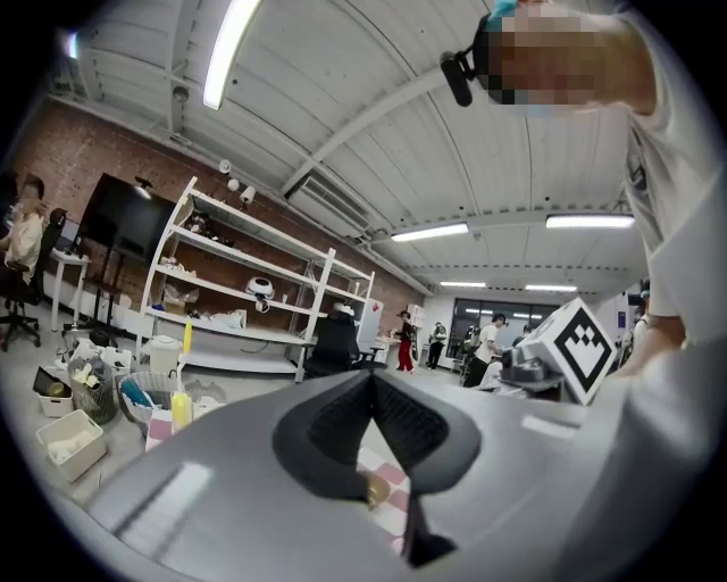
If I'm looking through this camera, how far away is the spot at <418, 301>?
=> 237 inches.
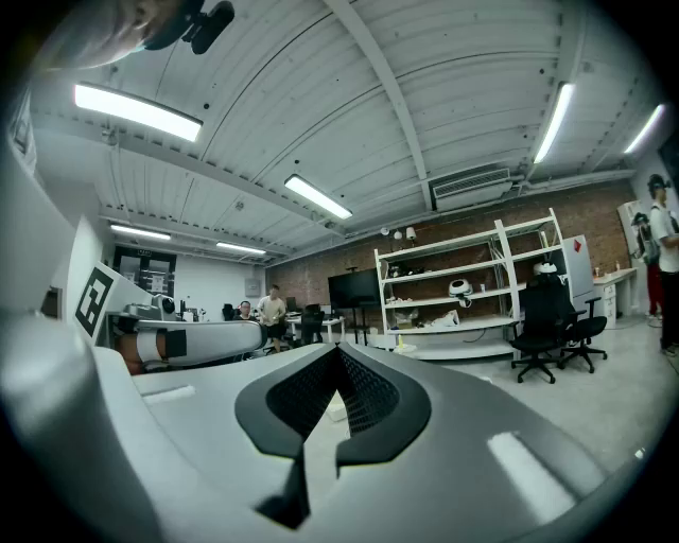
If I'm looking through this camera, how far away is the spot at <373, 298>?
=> 114 inches.
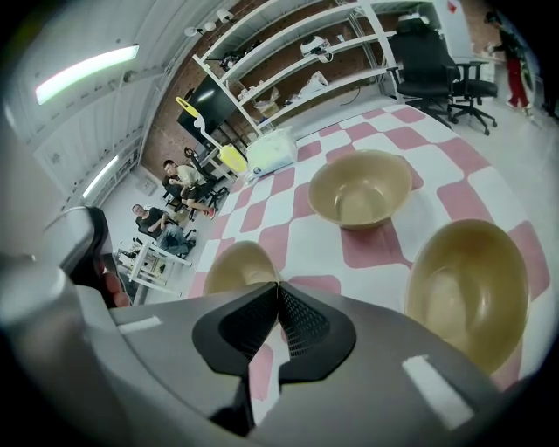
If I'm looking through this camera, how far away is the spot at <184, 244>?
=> 77 inches.
